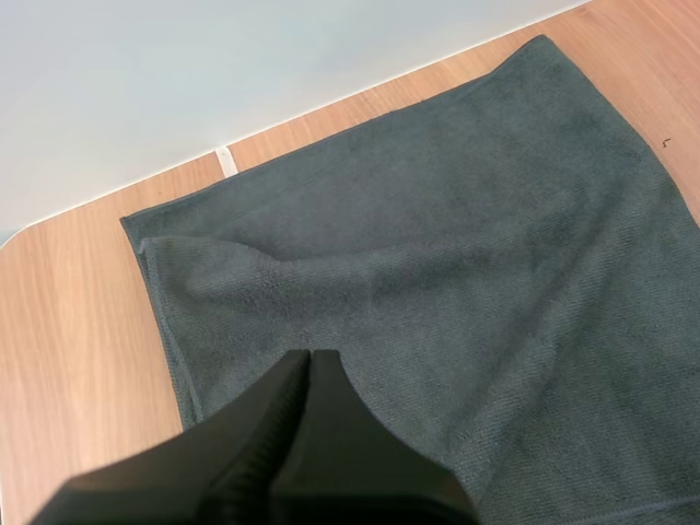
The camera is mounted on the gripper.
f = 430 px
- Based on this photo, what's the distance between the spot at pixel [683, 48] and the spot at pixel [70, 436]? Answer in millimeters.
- 553mm
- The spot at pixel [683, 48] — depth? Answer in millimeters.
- 343mm
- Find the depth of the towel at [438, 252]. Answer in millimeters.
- 300mm
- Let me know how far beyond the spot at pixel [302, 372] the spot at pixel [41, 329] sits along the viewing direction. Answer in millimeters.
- 218mm
